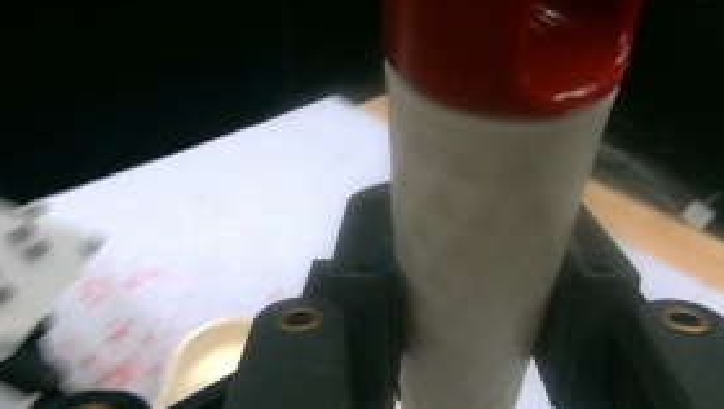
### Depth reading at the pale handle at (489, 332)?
7.8 cm.

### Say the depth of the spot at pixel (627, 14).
5.4 cm.

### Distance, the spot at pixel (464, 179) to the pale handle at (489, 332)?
2.7 cm.

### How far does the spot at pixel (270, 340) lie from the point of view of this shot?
6.9 cm.

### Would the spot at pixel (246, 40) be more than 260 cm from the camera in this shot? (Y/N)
N.

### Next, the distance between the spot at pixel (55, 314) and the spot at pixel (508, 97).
35.3 cm.

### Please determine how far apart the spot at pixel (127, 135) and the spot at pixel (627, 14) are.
125.7 cm.

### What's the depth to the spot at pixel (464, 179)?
6.1 cm.

